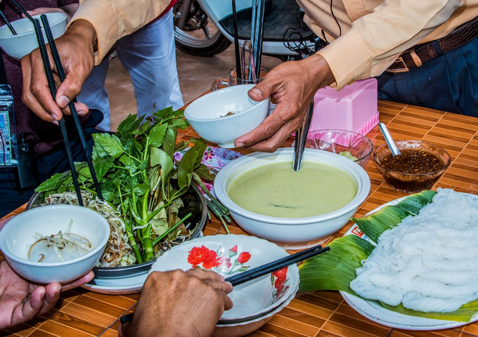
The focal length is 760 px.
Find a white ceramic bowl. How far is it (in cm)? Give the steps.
Location: (292, 225)
Endpoints: (217, 196), (362, 201)
Span in pixels = sqrt((362 - 217)**2 + (201 - 196)**2) = 145 px
True span ~ 19.4 cm
Distance = focal length * true span / span in pixels = 760 * 19.4 / 145 = 101.7 cm
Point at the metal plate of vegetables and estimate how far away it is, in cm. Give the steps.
Location: (139, 191)
Endpoints: (95, 278), (181, 111)
Span in pixels = sqrt((181 - 95)**2 + (278 - 111)**2) = 188 px
True span ~ 26.2 cm
Distance = focal length * true span / span in pixels = 760 * 26.2 / 188 = 105.9 cm
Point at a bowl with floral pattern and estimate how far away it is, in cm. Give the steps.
Location: (234, 264)
Endpoints: (173, 247), (294, 292)
Span in pixels = sqrt((294 - 173)**2 + (292 - 247)**2) = 129 px
True span ~ 16.3 cm
Distance = focal length * true span / span in pixels = 760 * 16.3 / 129 = 96.0 cm
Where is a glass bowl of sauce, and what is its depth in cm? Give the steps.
Location: (412, 165)
Endpoints: (377, 166), (449, 164)
Span in pixels = sqrt((449 - 377)**2 + (166 - 164)**2) = 72 px
True span ~ 11.2 cm
Distance = focal length * true span / span in pixels = 760 * 11.2 / 72 = 118.2 cm
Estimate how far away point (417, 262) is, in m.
0.918
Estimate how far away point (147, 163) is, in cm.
107.8
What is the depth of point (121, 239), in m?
0.986
